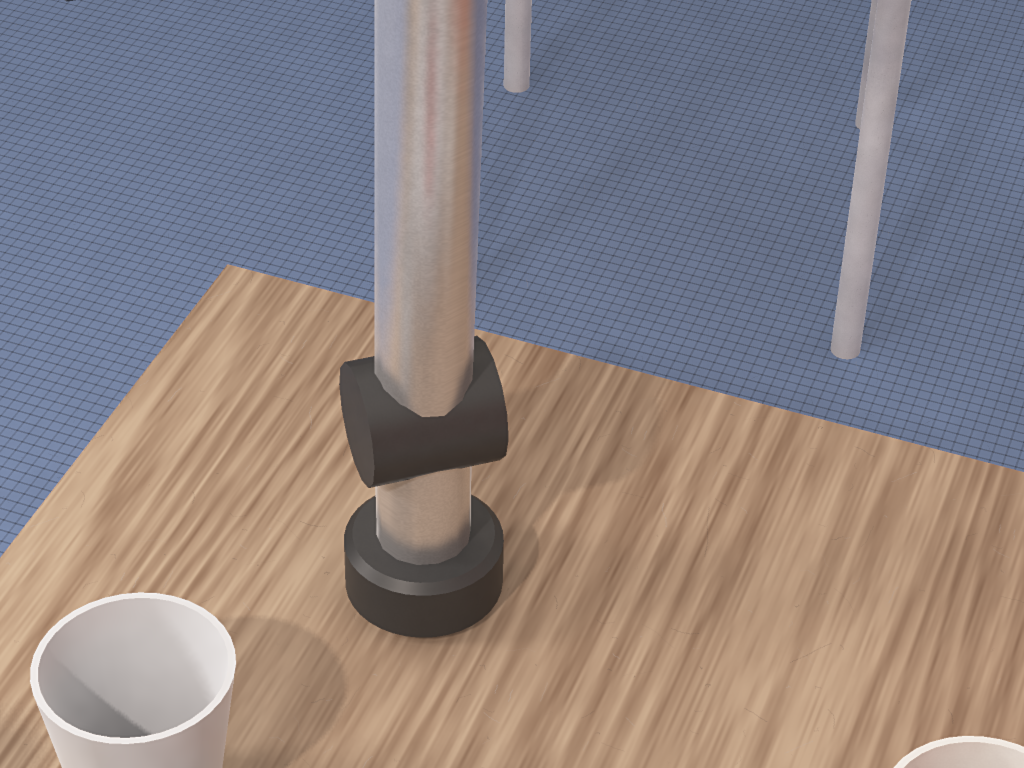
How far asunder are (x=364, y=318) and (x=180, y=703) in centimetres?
30.6

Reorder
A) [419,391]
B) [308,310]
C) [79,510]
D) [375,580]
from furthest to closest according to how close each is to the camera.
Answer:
[308,310], [79,510], [375,580], [419,391]

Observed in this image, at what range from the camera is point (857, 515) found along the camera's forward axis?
46.30 inches

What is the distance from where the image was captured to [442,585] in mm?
1089

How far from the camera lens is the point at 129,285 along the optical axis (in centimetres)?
238.4

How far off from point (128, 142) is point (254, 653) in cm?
153.7

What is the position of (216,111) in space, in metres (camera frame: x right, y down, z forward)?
(-0.314, -0.290, 2.610)

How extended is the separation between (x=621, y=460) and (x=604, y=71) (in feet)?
5.014

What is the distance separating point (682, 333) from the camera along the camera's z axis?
2.345 metres

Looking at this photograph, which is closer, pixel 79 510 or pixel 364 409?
pixel 364 409

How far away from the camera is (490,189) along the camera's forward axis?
251.4cm

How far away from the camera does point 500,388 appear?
41.15 inches

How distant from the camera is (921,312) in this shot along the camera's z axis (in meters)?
2.376

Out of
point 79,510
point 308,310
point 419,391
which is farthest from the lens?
point 308,310

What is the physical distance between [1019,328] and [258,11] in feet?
3.097

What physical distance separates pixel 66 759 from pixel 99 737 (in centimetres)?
3.3

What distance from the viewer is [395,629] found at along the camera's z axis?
1104 millimetres

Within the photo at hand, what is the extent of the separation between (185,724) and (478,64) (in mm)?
280

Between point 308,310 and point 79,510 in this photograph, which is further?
point 308,310

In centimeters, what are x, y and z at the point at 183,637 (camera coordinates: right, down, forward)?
(-13.6, 10.5, 101.4)

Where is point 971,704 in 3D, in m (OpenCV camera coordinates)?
(0.203, 0.142, 1.086)

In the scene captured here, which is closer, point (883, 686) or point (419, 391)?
point (419, 391)

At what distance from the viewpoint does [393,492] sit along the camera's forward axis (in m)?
1.073
